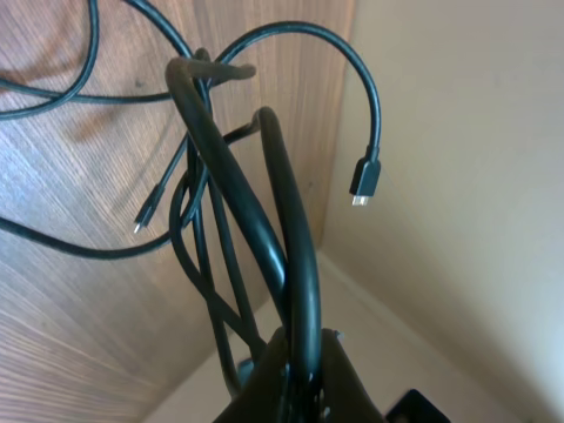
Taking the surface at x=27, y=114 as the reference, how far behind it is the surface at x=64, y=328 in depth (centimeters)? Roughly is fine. 17
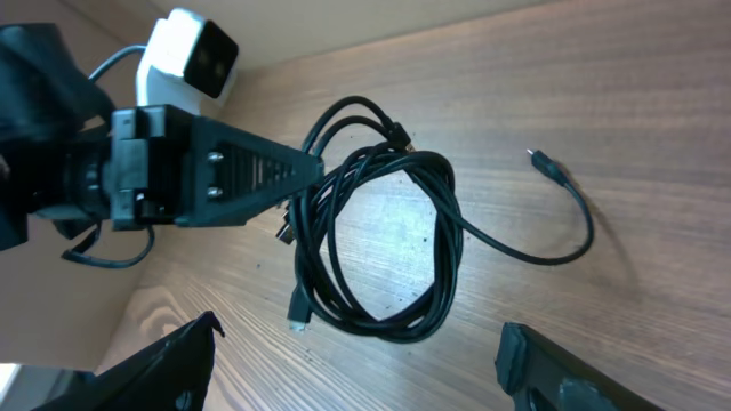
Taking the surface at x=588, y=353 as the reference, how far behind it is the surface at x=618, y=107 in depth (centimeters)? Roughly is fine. 6
